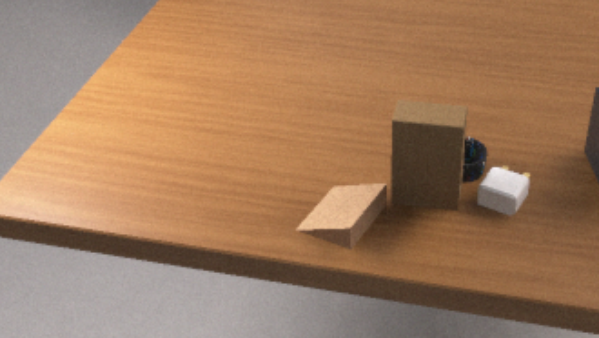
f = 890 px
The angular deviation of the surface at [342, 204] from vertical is 66°.
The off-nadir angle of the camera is 52°.
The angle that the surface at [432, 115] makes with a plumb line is 88°.
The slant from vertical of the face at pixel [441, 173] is 0°.
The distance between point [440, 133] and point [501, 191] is 9 centimetres.
